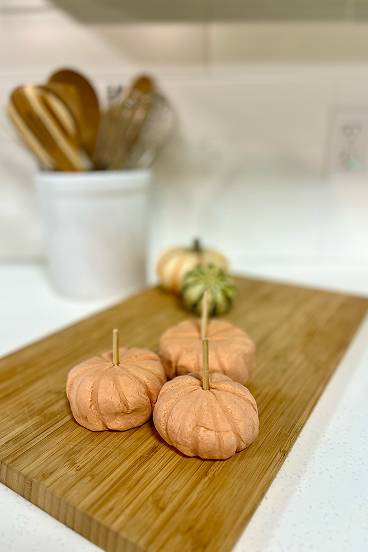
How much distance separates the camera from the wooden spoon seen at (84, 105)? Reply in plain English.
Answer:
Around 70.1 cm.
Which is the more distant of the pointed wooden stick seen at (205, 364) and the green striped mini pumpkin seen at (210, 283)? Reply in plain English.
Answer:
The more distant is the green striped mini pumpkin.
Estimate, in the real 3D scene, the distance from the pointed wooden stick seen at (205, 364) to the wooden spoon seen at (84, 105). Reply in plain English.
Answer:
Around 38.5 cm, point to point.
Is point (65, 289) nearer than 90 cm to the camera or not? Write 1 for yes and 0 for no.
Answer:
1
